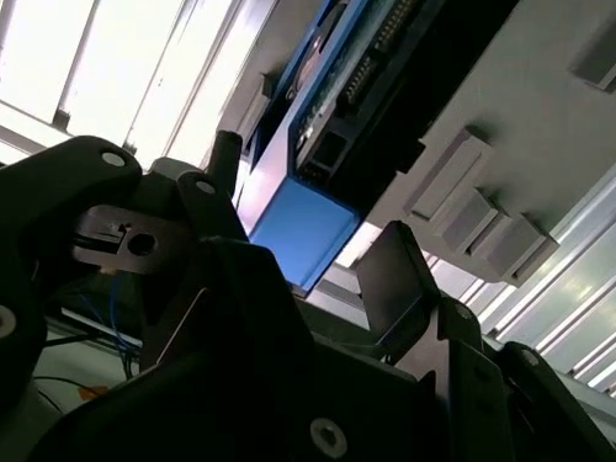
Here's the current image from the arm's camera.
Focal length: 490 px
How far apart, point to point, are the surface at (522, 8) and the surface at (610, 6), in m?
The distance is about 0.043 m.
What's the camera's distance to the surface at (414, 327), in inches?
Depth: 4.8 in.
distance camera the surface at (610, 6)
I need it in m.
Roughly 0.245 m from the viewpoint.
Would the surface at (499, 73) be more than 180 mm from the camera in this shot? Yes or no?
Yes.
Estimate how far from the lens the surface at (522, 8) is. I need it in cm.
Somewhere near 24.2 cm.
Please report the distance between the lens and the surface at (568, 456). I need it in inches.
Looks like 3.9 in.
